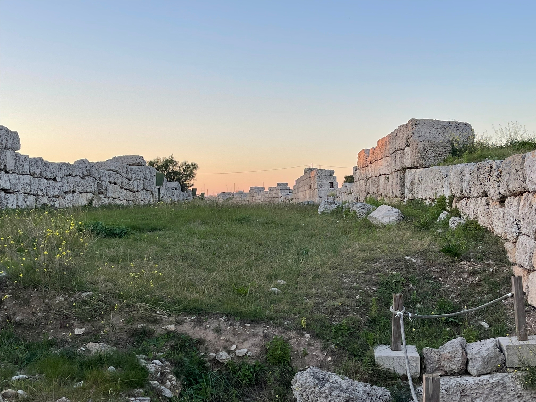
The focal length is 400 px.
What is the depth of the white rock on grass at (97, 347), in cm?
410.2
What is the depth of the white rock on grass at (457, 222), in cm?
758.2
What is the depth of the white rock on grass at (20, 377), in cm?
337.3
